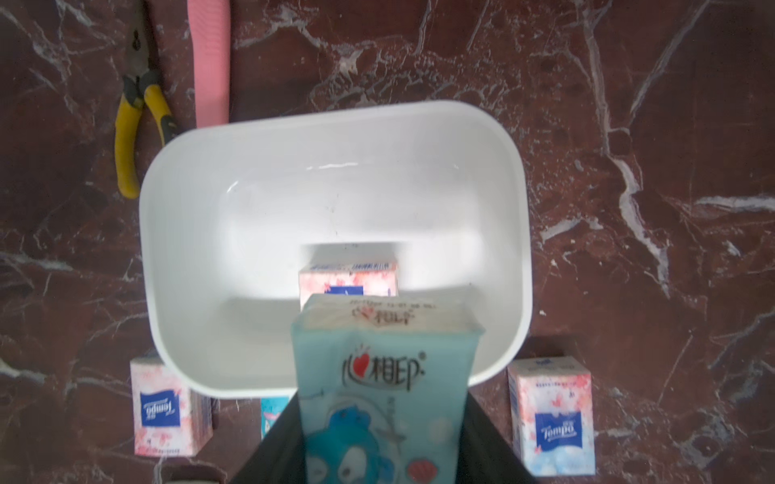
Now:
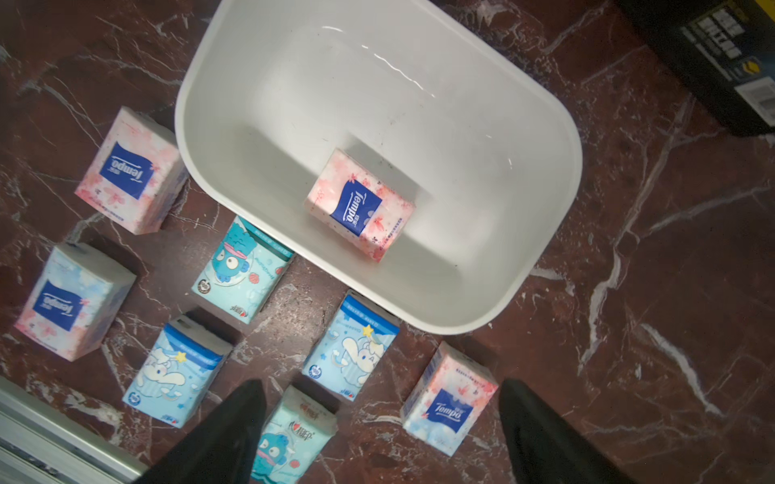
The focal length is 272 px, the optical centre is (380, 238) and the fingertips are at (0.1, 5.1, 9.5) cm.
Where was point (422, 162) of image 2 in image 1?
[379, 221]
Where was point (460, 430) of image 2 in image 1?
[583, 442]
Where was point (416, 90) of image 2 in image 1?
[334, 170]
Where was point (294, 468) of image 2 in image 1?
out of view
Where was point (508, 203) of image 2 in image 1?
[476, 197]
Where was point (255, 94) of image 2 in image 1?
[217, 272]
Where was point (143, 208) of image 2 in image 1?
[188, 429]
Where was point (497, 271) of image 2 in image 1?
[504, 269]
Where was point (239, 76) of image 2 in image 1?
[193, 275]
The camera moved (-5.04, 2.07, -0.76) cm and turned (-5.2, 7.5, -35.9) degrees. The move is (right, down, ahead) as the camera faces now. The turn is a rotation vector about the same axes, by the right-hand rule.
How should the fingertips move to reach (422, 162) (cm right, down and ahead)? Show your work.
In image 1: (379, 221)
Lens distortion: small
With the camera's turn undone = (379, 221) rotated by (5.2, -7.5, 35.9) degrees = (363, 189)
Shift in x = 363 - 422 = -59 px
Pixels from centre = 363 - 380 = -17 px
Depth = (focal length * move right - pixels from centre * move ahead) / shift = (272 * (-5.04) - (-17) * (-0.76)) / (-59) = (-1370.88 - 12.92) / (-59) = -1383.8 / (-59) = 23.5 cm
Right of the camera ~ 3.6 cm
Down from the camera ~ -6.1 cm
Offset = (right, down, depth) - fingertips = (3.6, -6.1, 23.5) - (0.1, 5.1, 9.5) = (3.5, -11.2, 14.0) cm
Between the fingers? no
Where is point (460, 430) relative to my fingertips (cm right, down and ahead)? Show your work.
In image 1: (583, 442)
Lens distortion: small, but non-square pixels can throw off triangulation
Depth by eye ~ 23.6 cm
Right of the camera ~ 6.9 cm
Down from the camera ~ 15.5 cm
Offset = (right, down, depth) - fingertips = (6.9, 15.5, 23.6) - (0.1, 5.1, 9.5) = (6.8, 10.4, 14.1) cm
Between the fingers? no
